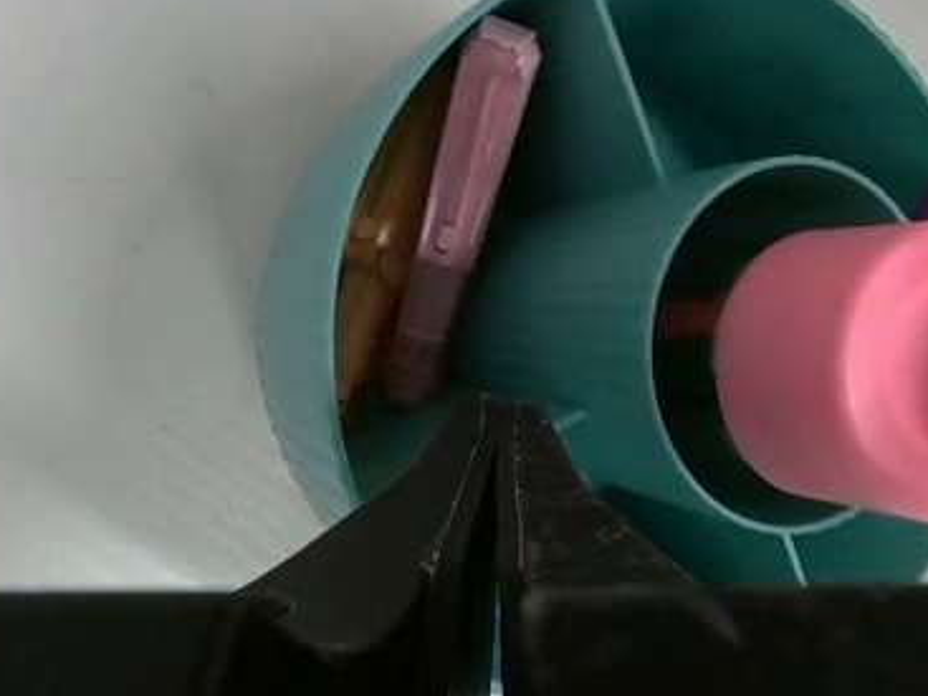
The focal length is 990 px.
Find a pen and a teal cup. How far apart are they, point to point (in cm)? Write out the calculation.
Pen: at (499, 59), depth ≈ 17.9 cm
Teal cup: at (719, 110), depth ≈ 24.5 cm
Difference in the image plane ≈ 5.2 cm
Depth difference = 24.5 - 17.9 = 6.6 cm
Straight-line distance = √(difference in the image plane² + depth difference²) = √(5.2² + 6.6²) = 8.4 cm
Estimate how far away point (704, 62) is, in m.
0.231
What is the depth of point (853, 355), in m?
0.139
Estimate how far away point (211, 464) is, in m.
0.237
